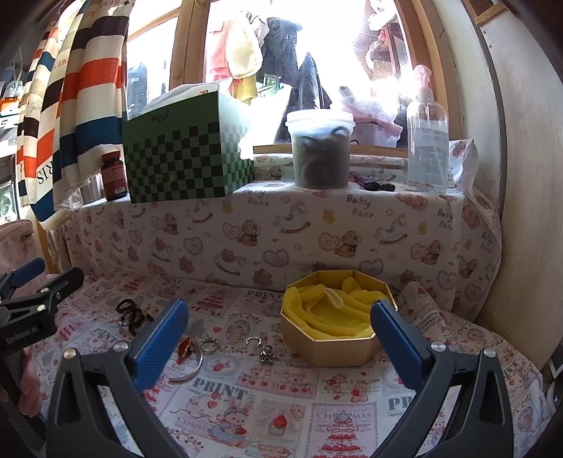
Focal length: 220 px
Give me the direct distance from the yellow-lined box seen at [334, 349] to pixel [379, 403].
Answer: 6.8 cm.
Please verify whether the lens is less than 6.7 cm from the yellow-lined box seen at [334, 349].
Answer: No.
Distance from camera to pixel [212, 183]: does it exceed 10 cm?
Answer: Yes.
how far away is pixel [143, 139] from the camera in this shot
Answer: 23.6 cm.
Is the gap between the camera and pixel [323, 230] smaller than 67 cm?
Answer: Yes.
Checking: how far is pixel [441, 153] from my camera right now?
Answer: 23.9 cm.
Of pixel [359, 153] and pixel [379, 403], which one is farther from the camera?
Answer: Pixel [359, 153].
